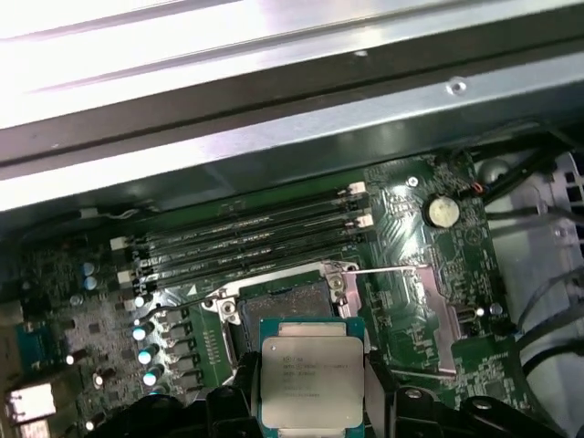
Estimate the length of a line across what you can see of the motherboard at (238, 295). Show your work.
Real span: about 29.9 cm
Endpoints: (22, 308), (500, 281)
Apparent span = sqrt((500 - 22)^2 + (308 - 281)^2) = 479 px
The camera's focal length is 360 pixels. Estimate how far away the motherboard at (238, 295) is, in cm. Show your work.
Distance from the camera = focal length * real span / apparent span = 360 * 29.9 / 479 = 22.5 cm
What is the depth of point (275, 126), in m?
0.086
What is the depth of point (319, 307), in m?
0.232
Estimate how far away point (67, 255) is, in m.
0.232
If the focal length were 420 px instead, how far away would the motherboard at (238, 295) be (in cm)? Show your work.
Distance from the camera = focal length * real span / apparent span = 420 * 29.9 / 479 = 26.2 cm
